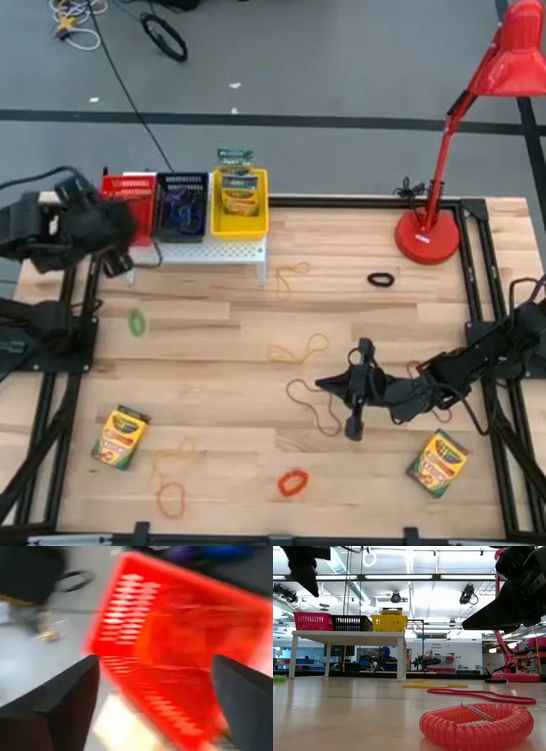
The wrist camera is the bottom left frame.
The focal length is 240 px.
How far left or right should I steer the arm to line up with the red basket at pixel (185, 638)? right: 1.5 in
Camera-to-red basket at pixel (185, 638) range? around 9.5 in
